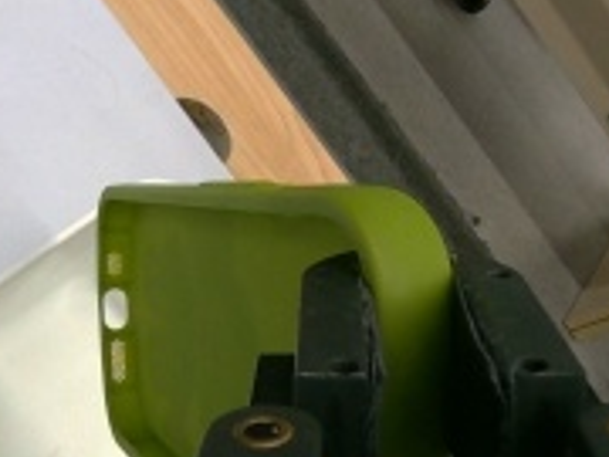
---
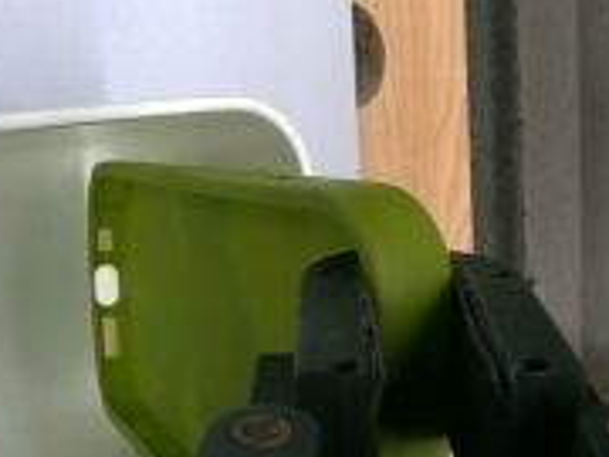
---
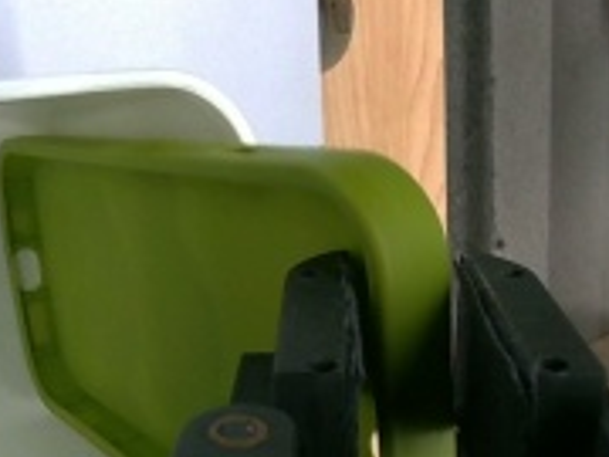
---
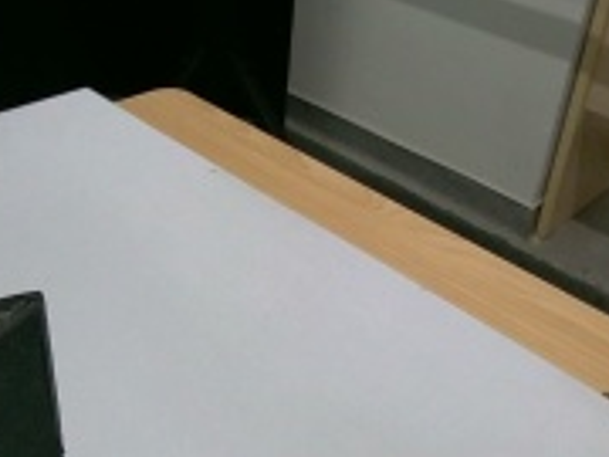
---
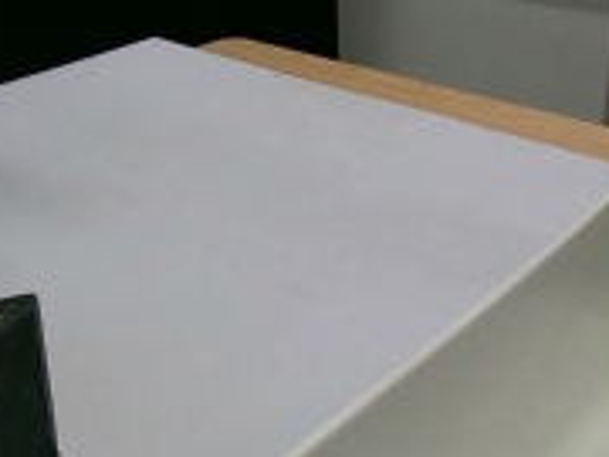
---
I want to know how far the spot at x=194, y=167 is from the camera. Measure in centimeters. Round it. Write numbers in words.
forty-nine centimetres

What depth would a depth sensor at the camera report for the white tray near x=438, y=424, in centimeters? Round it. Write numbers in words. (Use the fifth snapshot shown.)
eighteen centimetres

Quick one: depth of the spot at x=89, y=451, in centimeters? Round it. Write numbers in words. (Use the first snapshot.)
thirty-two centimetres

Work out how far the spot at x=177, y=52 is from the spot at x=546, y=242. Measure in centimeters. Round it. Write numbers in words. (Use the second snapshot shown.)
one hundred thirty-four centimetres

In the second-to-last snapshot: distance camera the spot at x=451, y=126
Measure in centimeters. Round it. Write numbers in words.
one hundred sixty-nine centimetres

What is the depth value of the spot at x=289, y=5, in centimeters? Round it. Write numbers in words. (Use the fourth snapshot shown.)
one hundred sixty-four centimetres

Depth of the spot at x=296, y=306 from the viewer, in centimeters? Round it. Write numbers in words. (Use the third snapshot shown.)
eight centimetres

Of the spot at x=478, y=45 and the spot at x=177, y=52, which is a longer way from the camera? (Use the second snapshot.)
the spot at x=478, y=45

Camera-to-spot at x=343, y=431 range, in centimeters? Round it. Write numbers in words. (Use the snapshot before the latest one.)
thirty-eight centimetres

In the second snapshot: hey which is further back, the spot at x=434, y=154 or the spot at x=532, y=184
the spot at x=532, y=184

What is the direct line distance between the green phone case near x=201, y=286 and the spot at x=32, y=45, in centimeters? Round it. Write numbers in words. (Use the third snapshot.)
eleven centimetres

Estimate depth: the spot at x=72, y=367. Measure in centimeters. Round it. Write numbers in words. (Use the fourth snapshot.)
forty-one centimetres

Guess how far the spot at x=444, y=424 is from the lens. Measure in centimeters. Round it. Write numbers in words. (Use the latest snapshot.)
eighteen centimetres

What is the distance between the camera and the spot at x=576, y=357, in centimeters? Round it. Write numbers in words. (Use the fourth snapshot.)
forty-six centimetres

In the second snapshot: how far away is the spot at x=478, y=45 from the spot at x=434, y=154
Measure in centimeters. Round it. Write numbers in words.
one hundred two centimetres

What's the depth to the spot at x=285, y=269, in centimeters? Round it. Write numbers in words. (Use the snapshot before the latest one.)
fifty centimetres

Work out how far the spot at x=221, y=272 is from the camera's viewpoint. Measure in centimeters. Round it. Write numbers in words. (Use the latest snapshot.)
thirty-eight centimetres

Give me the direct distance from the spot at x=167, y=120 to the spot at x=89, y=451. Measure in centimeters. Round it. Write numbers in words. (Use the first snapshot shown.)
nineteen centimetres

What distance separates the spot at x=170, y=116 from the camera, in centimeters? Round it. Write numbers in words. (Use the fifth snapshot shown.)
fifty-eight centimetres

